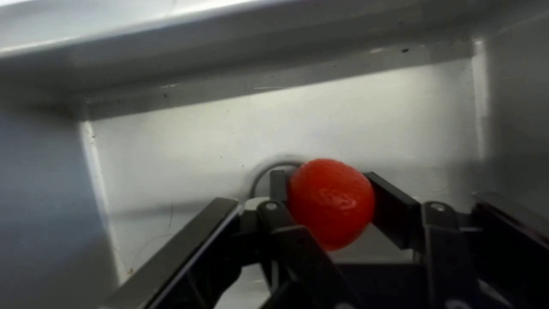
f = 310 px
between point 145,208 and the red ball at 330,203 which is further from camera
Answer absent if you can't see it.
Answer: Point 145,208
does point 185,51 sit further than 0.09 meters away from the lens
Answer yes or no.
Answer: Yes
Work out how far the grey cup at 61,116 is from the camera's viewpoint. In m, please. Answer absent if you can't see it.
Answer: absent
